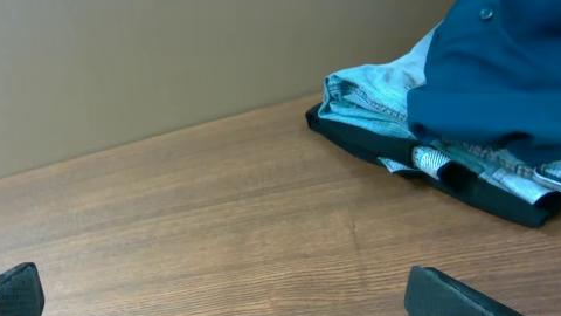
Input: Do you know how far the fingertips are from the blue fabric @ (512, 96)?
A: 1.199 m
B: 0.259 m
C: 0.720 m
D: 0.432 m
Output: B
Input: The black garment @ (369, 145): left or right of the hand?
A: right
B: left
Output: A
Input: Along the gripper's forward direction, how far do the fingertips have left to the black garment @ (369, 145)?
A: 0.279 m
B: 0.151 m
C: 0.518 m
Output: A
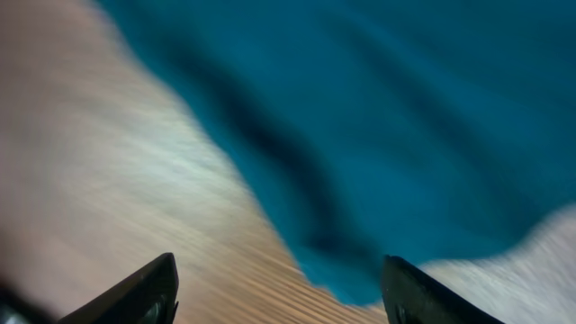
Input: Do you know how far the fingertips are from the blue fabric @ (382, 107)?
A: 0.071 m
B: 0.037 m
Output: A
